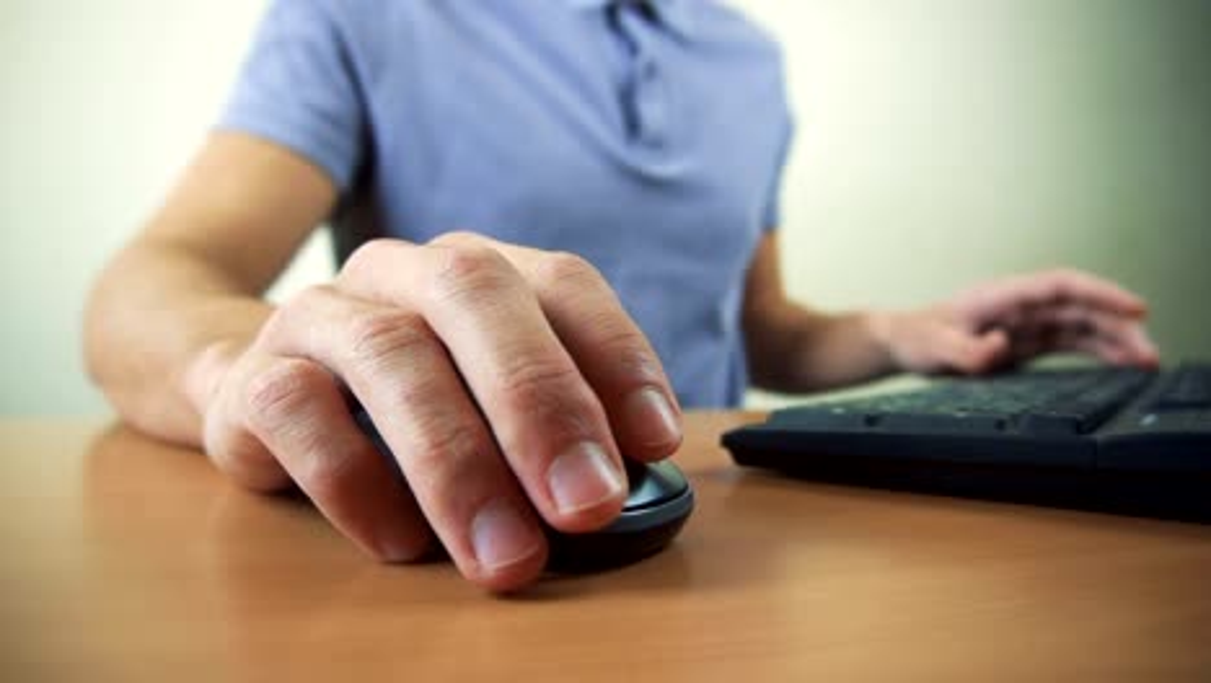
The depth at point (376, 353) is 311 mm.
Measured from the camera, the computer mouse at (617, 536) is 297 mm away.
When point (961, 448) and point (534, 379) are compared by distance to the camera, the closer is point (534, 379).
A straight line from the computer mouse at (617, 536) to point (534, 379) would be 41 mm long.
The range from the camera to point (511, 451) is 286 mm.
